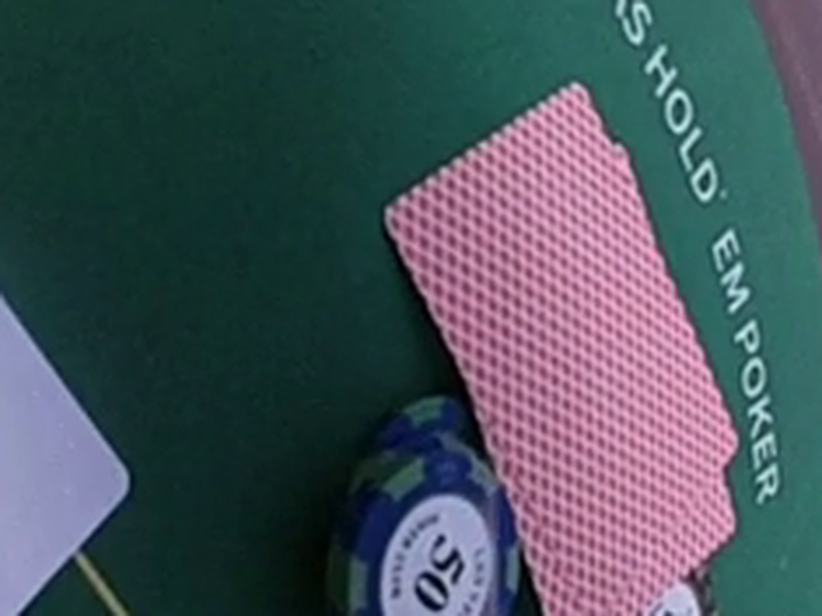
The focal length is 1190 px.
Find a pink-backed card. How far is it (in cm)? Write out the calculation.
Location: (529, 243)
Endpoints: (488, 142), (663, 584)
Size in the image = √((663 - 488)² + (584 - 142)²) = 475 px
Real size ≈ 9.4 cm
Depth = focal length · real size / size in the image = 1190 · 9.4 / 475 = 23.5 cm
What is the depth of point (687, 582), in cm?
24.8
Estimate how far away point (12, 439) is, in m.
0.146
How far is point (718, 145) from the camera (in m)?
0.274
